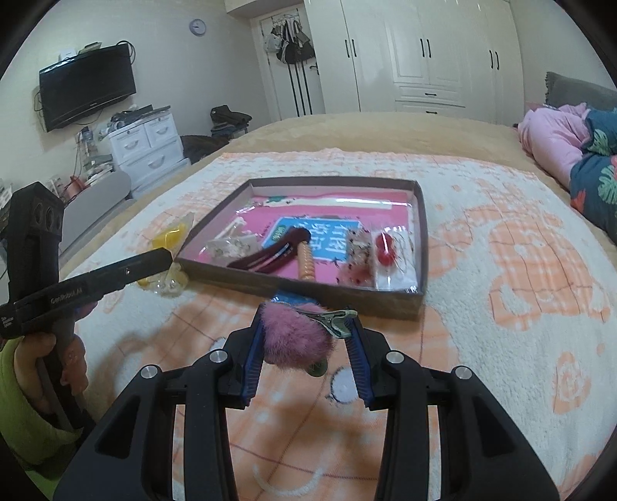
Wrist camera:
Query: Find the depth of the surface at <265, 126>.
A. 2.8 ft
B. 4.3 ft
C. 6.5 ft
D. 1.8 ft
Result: B.
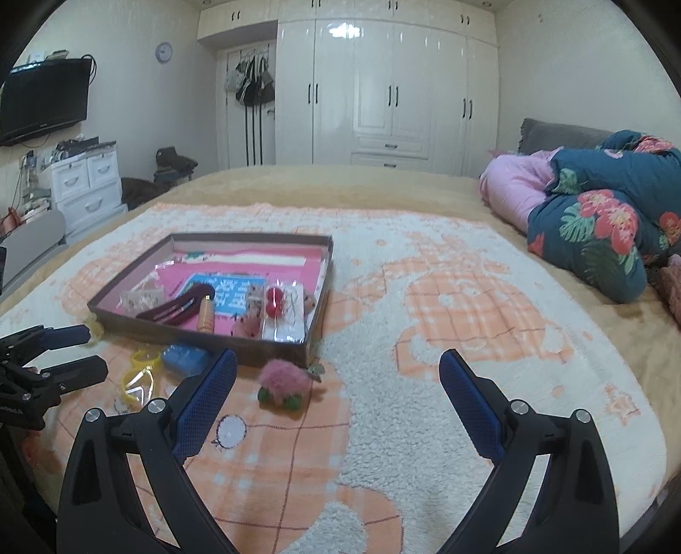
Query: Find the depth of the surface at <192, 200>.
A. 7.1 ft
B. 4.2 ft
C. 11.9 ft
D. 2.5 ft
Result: D.
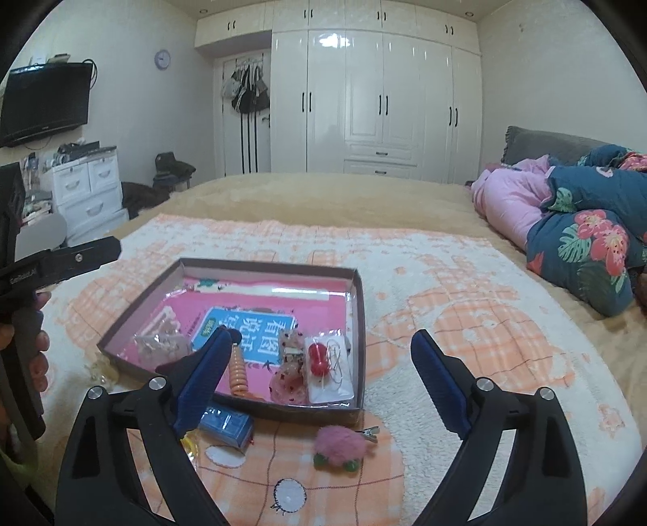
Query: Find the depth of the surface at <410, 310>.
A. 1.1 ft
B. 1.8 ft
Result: A.
